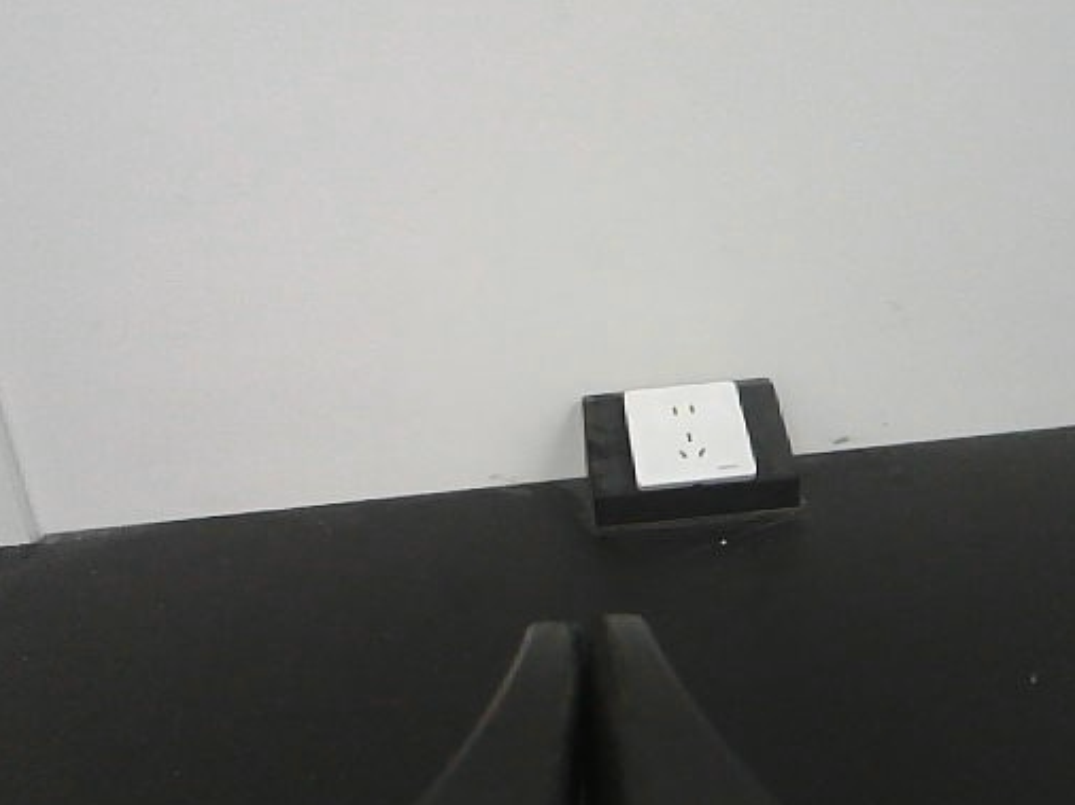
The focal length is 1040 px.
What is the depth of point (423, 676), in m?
0.592
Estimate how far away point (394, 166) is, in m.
0.727
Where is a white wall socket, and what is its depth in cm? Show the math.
Pixel: (685, 430)
Edges: (630, 441), (746, 429)
Size in pixels = √((746 - 630)² + (441 - 429)²) = 117 px
Actual size ≈ 8.5 cm
Distance = focal length · actual size / size in pixels = 1040 · 8.5 / 117 = 75.6 cm
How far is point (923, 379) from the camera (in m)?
0.815
